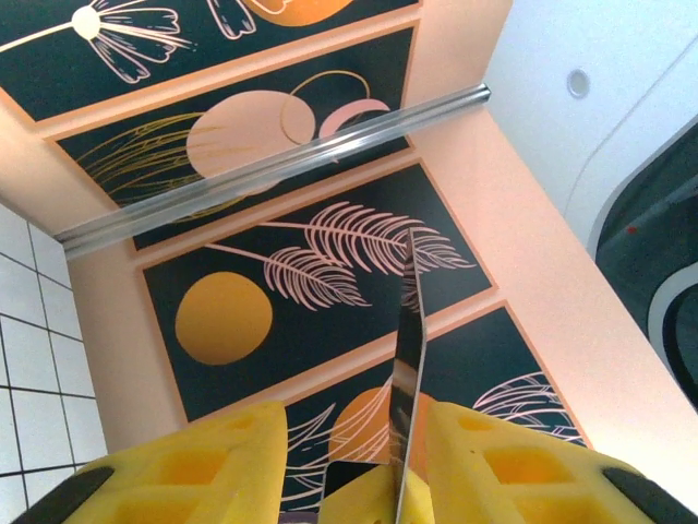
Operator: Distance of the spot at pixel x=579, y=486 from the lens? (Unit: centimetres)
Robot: roughly 6.0 cm
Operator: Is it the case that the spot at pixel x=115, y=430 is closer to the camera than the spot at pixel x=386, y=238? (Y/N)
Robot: Y
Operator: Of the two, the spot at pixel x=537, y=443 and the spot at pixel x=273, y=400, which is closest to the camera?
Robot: the spot at pixel x=537, y=443
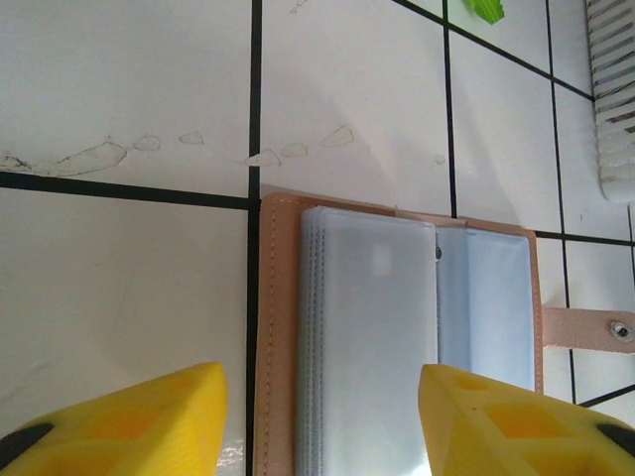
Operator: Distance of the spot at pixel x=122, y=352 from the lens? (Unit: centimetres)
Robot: roughly 10.4 cm
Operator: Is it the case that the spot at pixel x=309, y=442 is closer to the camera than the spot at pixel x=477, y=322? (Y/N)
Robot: Y
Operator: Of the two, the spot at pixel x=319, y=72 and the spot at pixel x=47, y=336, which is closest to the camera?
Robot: the spot at pixel x=47, y=336
